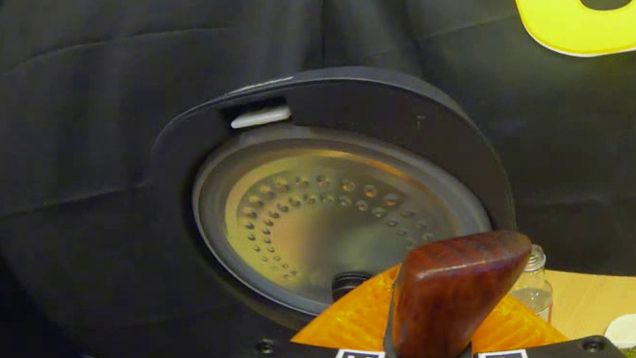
viewer distance to the wooden spoon seen at (450, 307): 6.4 cm
more remote of the small jar seen at (530, 289) and the point at (580, 129): the point at (580, 129)
camera-nearest of the point at (566, 78) and the point at (279, 65): the point at (566, 78)
depth to the point at (510, 114): 44.7 cm
